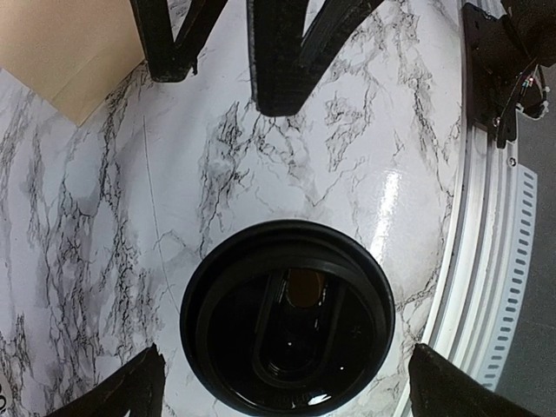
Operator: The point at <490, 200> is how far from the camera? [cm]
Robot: 24.5 centimeters.
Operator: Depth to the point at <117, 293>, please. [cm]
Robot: 21.8 centimeters.
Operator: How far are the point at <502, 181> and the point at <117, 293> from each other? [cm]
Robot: 38.8 centimeters.
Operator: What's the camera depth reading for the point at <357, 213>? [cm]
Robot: 23.4 centimeters.
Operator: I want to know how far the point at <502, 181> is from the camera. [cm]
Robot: 24.8 centimeters.
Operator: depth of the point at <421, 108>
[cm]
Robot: 24.8 centimeters.
